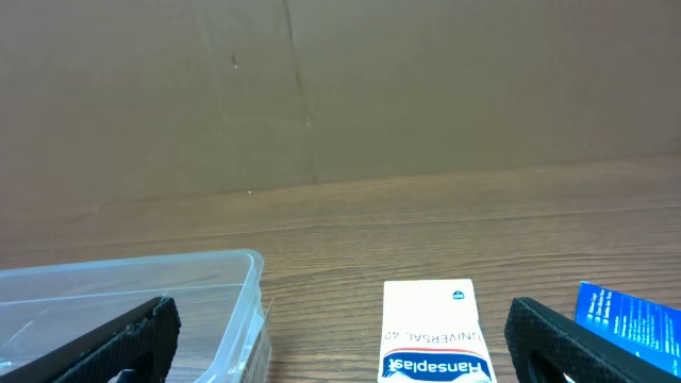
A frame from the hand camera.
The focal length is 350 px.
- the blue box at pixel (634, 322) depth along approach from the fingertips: 12.4 cm
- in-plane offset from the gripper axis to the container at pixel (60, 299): left 25.5 cm / down 15.0 cm
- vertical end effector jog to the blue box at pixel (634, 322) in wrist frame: down 12.8 cm
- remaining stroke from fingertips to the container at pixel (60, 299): 16.9 cm
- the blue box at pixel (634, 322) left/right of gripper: right
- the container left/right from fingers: left 25.5 cm
